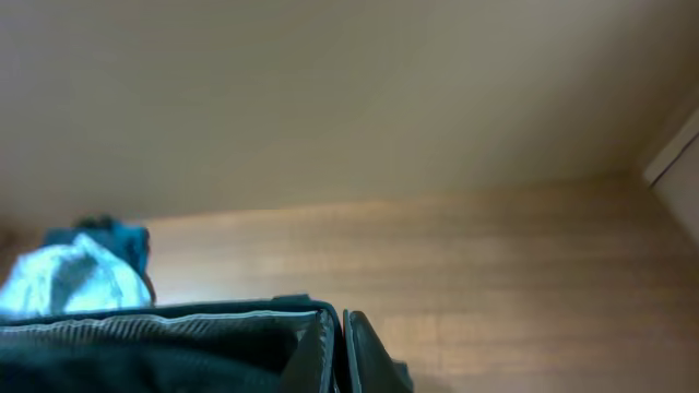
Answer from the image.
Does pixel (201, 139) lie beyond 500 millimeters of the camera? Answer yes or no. Yes.
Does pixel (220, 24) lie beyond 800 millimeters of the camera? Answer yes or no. No.
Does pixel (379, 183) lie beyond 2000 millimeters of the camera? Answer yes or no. No.
